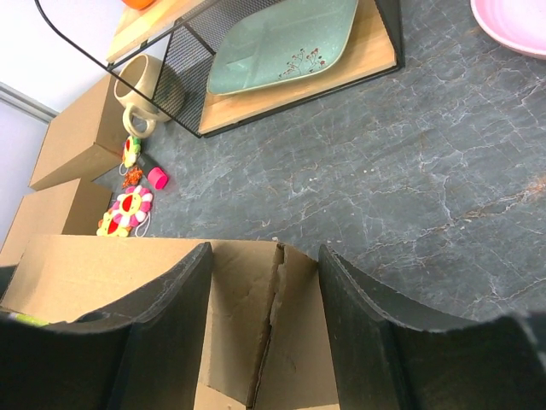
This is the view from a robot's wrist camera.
remaining fingertip advance to the pink plate at (514, 21) = 8.7 inches.
TCP lateral offset to the pink plate at (514, 21) = Right 8.3 inches.
the paper box at (266, 358) z-depth = 4.6 inches.
